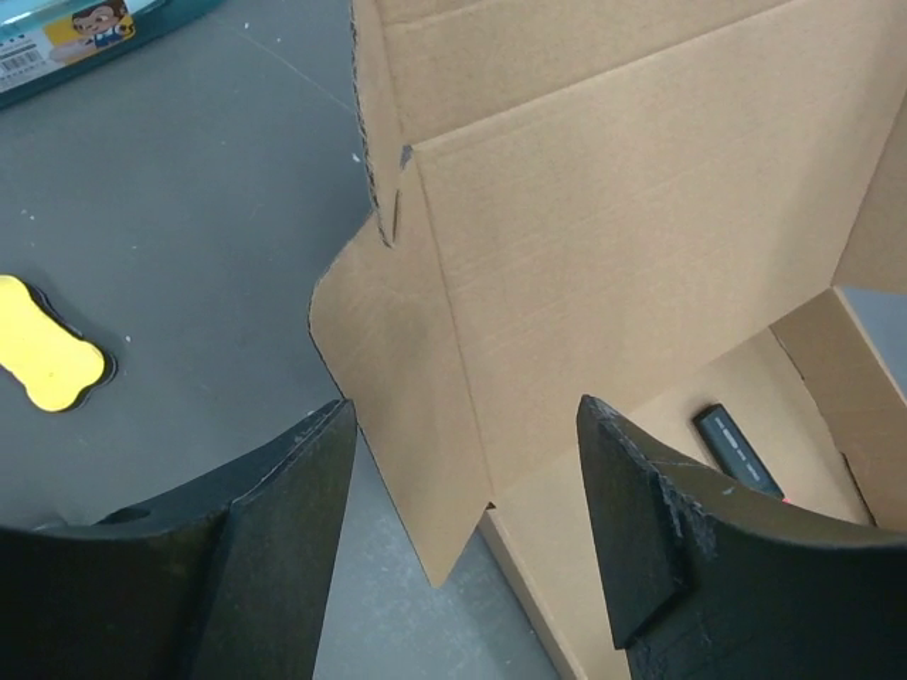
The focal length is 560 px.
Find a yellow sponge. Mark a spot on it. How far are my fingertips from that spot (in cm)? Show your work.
Where the fingertips would meet: pixel (464, 412), depth ≈ 14.9 cm
Yellow sponge: pixel (54, 364), depth ≈ 27.4 cm
Ahead = object depth − fingertip depth = 27.4 − 14.9 = 12.5 cm
Right of the fingertips ≈ -20.4 cm
Down from the fingertips ≈ -0.7 cm
Total distance = √(ahead² + right² + down²) = √(12.5² + (-20.4)² + (-0.7)²) = 23.9 cm
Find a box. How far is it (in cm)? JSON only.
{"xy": [631, 197], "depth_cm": 19.6}
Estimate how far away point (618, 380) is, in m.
0.257
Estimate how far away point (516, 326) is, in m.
0.199
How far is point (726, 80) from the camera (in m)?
0.189
